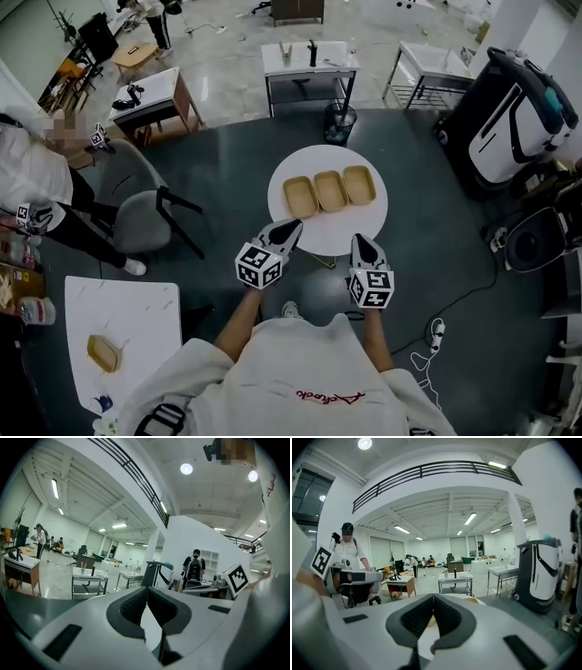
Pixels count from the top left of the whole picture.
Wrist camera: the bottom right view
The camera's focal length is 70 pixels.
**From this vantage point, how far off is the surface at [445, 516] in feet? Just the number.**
10.3

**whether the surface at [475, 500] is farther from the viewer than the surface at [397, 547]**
No.

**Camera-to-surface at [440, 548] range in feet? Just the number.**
16.4

